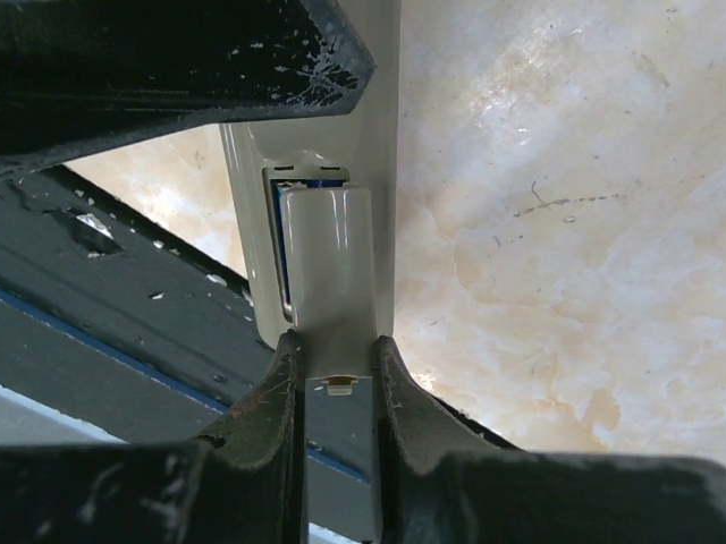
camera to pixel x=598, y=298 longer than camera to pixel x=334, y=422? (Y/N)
Y
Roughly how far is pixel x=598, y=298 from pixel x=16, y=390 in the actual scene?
25.0 cm
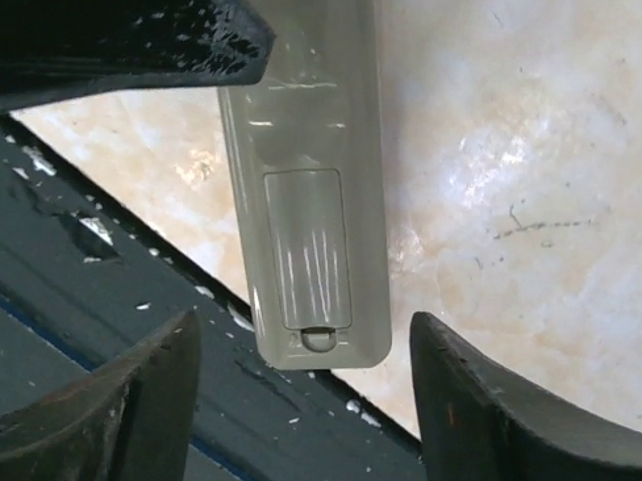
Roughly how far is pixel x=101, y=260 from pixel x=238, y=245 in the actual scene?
5.4 cm
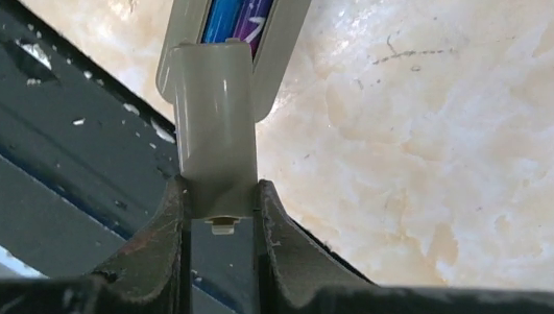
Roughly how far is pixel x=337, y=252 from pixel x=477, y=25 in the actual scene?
13.2 cm
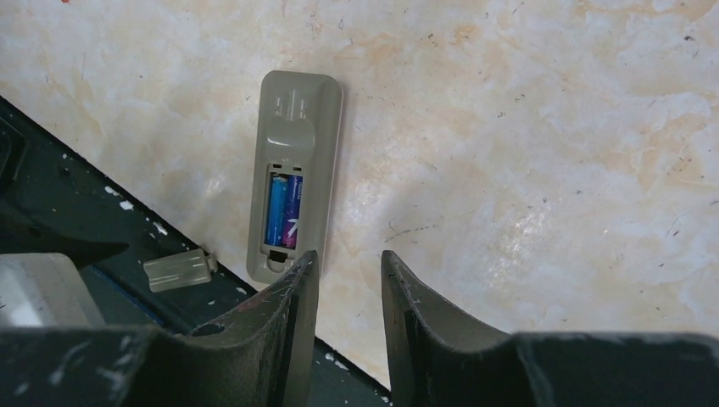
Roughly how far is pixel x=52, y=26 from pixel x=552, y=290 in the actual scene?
38.5 cm
